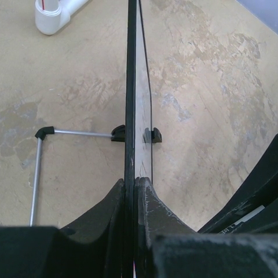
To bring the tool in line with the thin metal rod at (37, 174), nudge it left.
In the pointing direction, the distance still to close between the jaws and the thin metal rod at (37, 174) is 9 cm.
